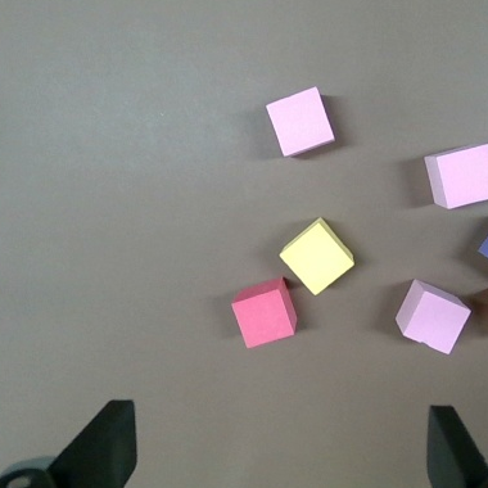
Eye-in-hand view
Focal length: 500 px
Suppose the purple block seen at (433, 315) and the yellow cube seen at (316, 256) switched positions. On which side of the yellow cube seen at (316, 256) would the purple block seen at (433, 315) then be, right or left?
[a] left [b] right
[a]
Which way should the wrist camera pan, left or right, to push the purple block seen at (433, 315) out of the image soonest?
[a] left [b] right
[a]
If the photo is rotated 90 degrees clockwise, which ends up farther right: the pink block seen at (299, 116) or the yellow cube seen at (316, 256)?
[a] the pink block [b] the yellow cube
[a]
